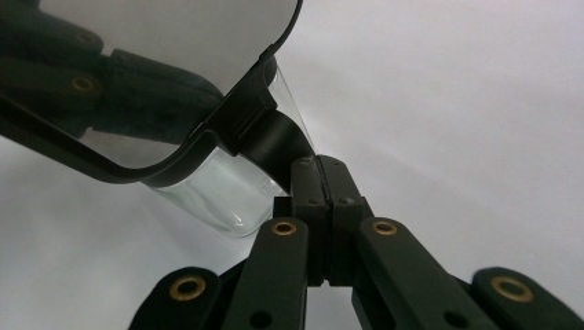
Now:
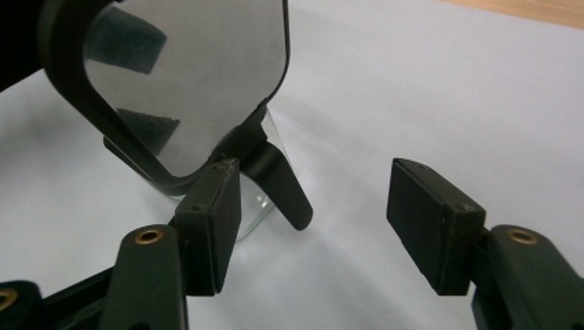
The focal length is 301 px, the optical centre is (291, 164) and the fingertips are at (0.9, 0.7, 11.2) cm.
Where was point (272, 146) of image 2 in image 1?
[284, 117]
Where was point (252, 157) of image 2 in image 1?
[256, 133]
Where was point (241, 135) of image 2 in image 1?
[237, 101]
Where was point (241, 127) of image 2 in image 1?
[236, 88]
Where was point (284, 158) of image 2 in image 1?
[302, 135]
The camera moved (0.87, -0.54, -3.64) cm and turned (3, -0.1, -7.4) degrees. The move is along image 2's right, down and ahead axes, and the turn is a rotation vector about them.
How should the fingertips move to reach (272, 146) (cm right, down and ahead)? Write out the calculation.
In image 1: (284, 117)
Lens distortion: small
Without the rotation = (284, 117) rotated by (-3, 0.1, 7.4) degrees = (290, 133)
Parallax in x = 290 - 272 = 18 px
Pixels from centre = 290 - 291 = -1 px
Depth = (focal length * move right - pixels from centre * move ahead) / parallax = (301 * 0.87 - (-1) * (-3.64)) / 18 = (261.87 - 3.64) / 18 = 258.23 / 18 = 14.3 cm
Right of the camera = (x - centre x) * depth / focal length = (272 - 291) * 14.3 / 301 = -0.9 cm
Down from the camera = (y - centre y) * depth / focal length = (146 - 164) * 14.3 / 301 = -0.9 cm
From the fingertips = (right, down, depth) - fingertips = (-0.9, -0.9, 14.3) - (0.9, 0.7, 11.2) = (-1.8, -1.6, 3.1) cm
Is that point where the fingertips would close? no
